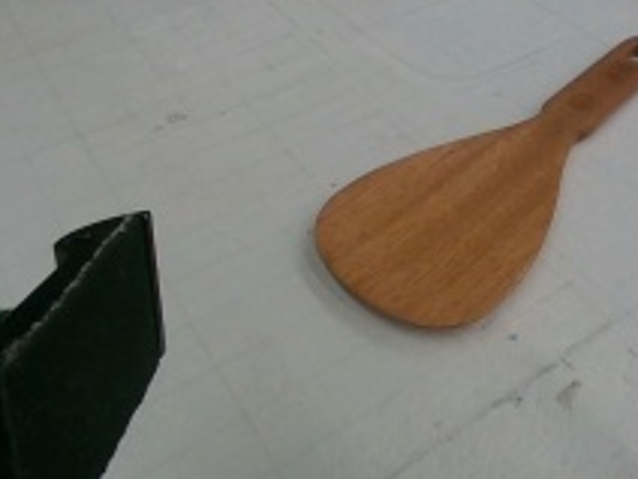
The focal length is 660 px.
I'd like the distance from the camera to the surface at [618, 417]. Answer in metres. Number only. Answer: 0.196
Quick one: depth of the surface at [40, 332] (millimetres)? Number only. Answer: 68
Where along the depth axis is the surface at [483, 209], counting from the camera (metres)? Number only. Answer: 0.245
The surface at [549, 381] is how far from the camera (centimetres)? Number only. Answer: 20.5
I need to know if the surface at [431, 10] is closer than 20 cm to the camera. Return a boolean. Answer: False
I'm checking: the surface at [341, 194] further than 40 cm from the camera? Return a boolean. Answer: False
